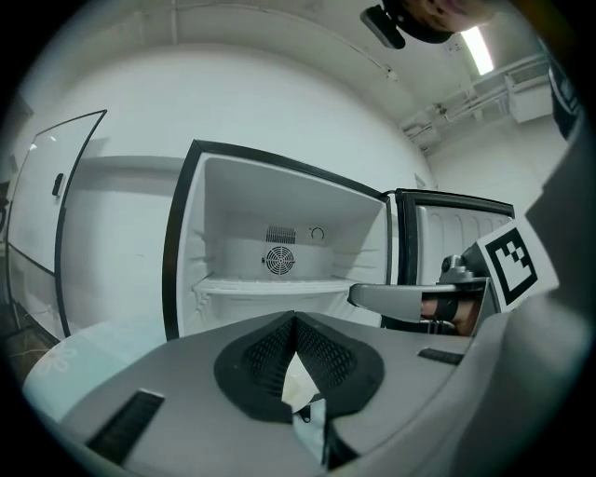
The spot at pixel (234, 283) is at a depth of 8.8 inches.
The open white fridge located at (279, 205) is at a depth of 12.4 inches.
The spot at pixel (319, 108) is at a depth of 26.3 inches.
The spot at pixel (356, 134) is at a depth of 29.4 inches.
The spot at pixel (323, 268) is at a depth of 17.5 inches.
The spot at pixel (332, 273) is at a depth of 17.2 inches.
